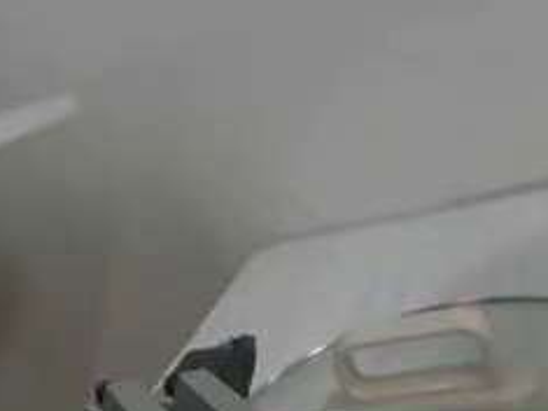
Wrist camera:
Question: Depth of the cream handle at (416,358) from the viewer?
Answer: 0.440 m

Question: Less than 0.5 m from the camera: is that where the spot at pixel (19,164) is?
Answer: no

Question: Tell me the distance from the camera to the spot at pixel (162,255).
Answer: 0.861 m

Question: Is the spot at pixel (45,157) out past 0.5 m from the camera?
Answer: yes

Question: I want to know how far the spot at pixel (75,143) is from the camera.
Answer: 0.845 m

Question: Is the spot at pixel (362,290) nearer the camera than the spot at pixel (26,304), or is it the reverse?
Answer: the spot at pixel (362,290)

